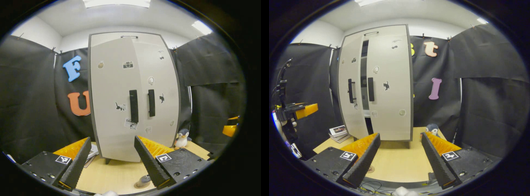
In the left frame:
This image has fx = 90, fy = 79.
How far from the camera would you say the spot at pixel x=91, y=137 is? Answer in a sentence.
Looking through the camera, the spot at pixel x=91, y=137 is about 87.5 centimetres away.
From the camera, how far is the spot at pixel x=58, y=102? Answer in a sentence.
The camera is separated from the spot at pixel x=58, y=102 by 73.4 centimetres.
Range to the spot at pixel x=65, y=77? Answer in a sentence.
The camera sees the spot at pixel x=65, y=77 at a depth of 78.4 centimetres.
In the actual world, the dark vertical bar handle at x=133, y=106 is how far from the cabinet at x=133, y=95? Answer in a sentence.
The 3D distance between the dark vertical bar handle at x=133, y=106 and the cabinet at x=133, y=95 comes to 5.1 centimetres.
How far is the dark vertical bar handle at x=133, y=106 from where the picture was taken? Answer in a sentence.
The photo places the dark vertical bar handle at x=133, y=106 at a depth of 35.0 centimetres.
